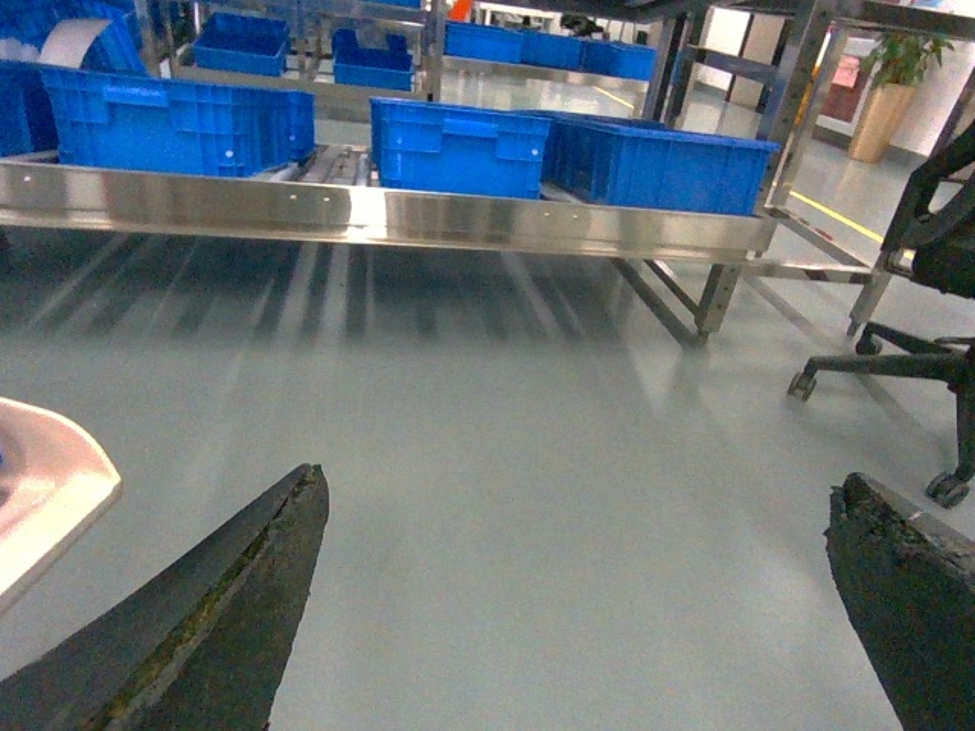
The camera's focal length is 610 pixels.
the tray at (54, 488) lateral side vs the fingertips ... Left
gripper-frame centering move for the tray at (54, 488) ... 7.1 inches to the left / 3.2 inches down
